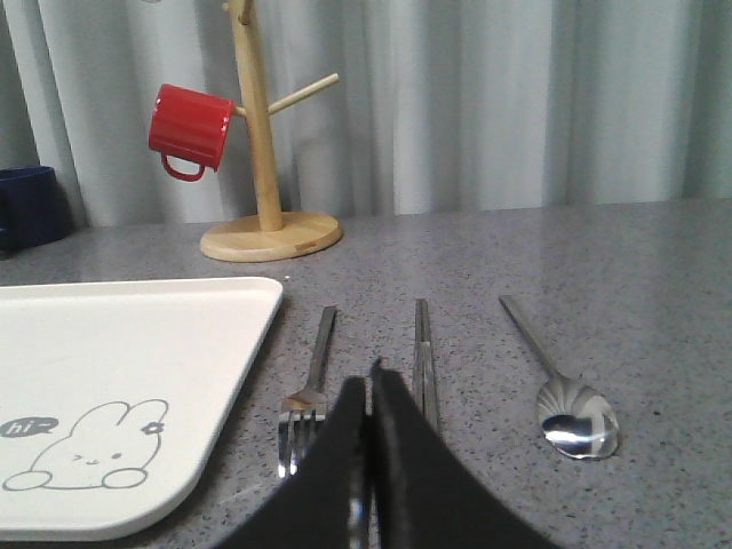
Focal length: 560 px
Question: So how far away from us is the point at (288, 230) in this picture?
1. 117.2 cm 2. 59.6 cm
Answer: 2. 59.6 cm

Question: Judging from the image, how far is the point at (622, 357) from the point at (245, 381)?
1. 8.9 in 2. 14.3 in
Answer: 1. 8.9 in

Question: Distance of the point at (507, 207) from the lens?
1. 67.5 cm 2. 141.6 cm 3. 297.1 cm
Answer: 1. 67.5 cm

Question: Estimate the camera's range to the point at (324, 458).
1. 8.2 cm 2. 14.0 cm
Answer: 1. 8.2 cm

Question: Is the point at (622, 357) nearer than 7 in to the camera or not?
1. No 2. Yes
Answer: 1. No

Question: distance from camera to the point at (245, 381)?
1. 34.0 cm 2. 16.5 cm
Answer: 1. 34.0 cm

